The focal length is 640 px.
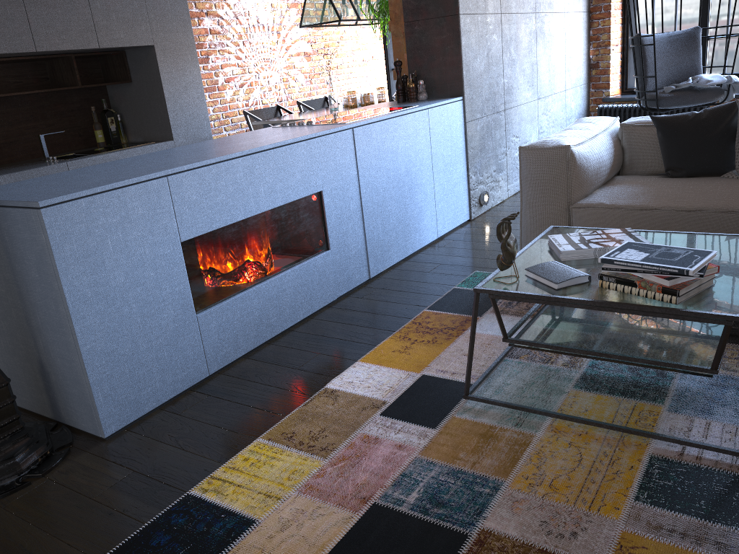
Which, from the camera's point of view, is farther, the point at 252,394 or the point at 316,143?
the point at 316,143

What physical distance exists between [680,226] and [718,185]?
33cm

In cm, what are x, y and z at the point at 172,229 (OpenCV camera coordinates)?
(-72, -19, 234)

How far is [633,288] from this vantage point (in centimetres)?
185

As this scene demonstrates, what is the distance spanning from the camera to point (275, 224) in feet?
9.29

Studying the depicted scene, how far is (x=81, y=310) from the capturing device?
81.4 inches

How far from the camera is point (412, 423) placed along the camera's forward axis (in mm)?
2078

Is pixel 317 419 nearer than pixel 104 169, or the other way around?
pixel 317 419

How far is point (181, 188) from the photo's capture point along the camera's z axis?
7.74ft

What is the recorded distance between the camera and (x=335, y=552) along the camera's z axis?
5.14ft

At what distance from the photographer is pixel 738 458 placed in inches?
68.3

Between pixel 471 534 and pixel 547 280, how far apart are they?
811mm

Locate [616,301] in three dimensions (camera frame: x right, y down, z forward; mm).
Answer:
(707, 57, 1830)

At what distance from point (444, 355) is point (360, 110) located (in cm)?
201

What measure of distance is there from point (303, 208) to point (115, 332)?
1.10 m

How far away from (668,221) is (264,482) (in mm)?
2142

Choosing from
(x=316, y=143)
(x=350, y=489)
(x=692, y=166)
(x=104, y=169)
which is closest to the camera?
(x=350, y=489)

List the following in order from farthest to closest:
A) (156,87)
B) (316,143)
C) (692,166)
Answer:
(156,87), (692,166), (316,143)

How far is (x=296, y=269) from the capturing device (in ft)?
9.68

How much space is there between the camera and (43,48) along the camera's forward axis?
13.7 feet

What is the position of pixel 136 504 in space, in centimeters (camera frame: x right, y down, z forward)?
(-67, 65, 185)

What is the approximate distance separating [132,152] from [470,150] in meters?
2.51
